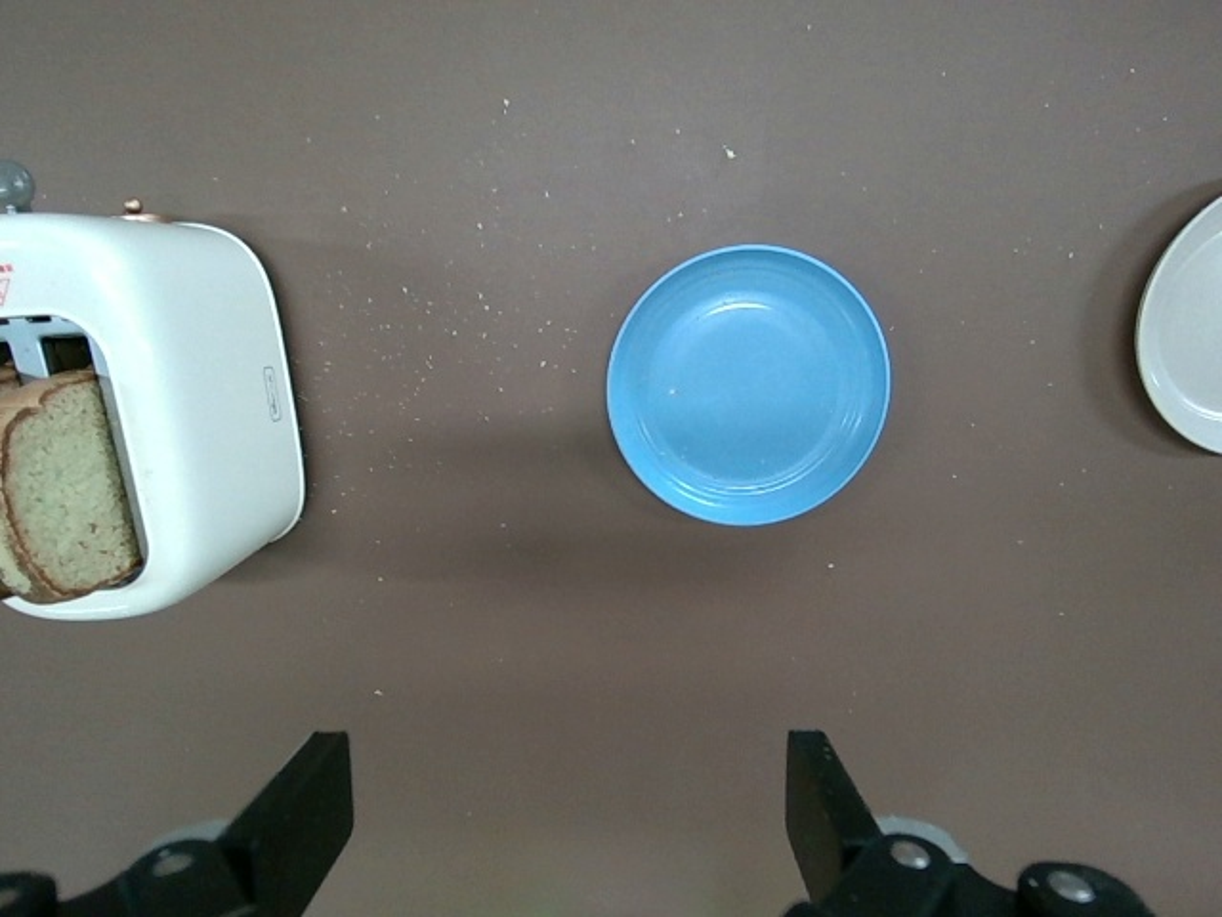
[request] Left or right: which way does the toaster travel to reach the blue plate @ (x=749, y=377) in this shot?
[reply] Right.
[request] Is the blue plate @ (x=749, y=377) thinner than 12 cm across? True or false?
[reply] False.
